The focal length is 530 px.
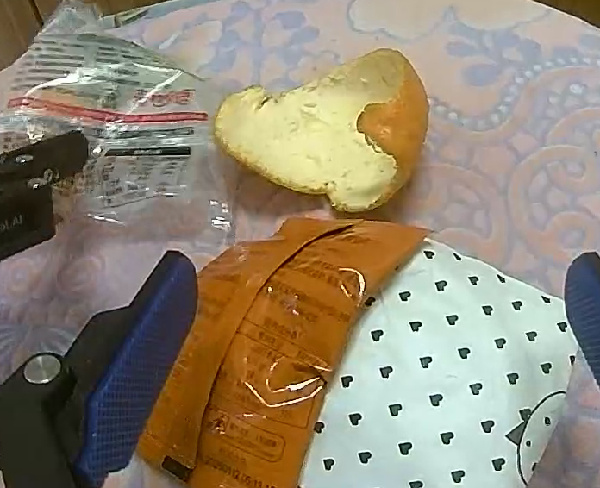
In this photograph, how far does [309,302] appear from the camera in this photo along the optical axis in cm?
14.5

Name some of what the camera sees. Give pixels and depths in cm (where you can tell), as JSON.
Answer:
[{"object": "orange sachet", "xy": [259, 341], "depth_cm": 14.3}, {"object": "wrapper", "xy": [112, 91]}]

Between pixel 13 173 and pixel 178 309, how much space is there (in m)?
0.09

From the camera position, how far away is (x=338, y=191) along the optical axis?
203 mm

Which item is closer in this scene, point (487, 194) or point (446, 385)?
point (446, 385)

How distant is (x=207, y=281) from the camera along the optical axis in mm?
171

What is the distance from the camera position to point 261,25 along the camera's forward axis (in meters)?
0.32

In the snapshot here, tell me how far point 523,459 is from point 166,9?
1.273 feet

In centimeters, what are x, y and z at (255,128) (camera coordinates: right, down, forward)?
(-1.9, -4.8, 22.3)

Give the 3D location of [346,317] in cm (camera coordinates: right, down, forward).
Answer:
(1.2, 2.0, 14.0)

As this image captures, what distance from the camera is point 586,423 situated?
0.13 meters

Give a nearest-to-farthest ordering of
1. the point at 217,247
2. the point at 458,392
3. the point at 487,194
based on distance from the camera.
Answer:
the point at 458,392, the point at 487,194, the point at 217,247

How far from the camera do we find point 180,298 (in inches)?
4.45

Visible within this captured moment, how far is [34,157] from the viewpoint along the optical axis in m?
0.17

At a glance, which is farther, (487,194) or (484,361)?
(487,194)

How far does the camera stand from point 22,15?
0.47m

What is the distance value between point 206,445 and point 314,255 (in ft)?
0.21

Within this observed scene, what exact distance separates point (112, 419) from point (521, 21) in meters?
0.27
